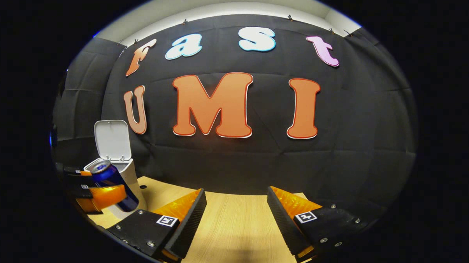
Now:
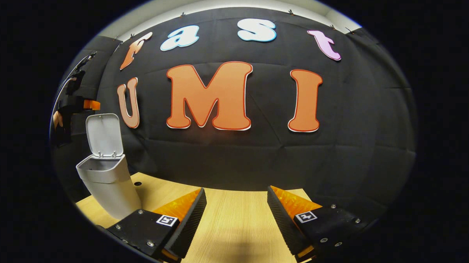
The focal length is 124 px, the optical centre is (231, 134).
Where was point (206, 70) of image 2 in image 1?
[209, 80]
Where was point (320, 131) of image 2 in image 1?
[318, 138]
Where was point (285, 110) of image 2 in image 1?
[284, 118]
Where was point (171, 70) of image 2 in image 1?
[176, 80]
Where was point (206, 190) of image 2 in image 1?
[208, 192]
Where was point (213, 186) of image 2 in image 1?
[216, 190]
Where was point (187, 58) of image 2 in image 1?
[191, 68]
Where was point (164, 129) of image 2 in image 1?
[170, 136]
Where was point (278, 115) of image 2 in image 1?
[277, 123]
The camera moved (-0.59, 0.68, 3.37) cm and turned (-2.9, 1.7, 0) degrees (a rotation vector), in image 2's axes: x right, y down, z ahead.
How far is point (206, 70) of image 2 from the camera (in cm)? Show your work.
In image 1: (209, 80)
Lens distortion: too large to triangulate
Depth by eye ~ 43.3 cm
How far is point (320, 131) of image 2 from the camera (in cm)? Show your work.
In image 1: (318, 138)
Lens distortion: too large to triangulate
Depth by eye ~ 45.0 cm
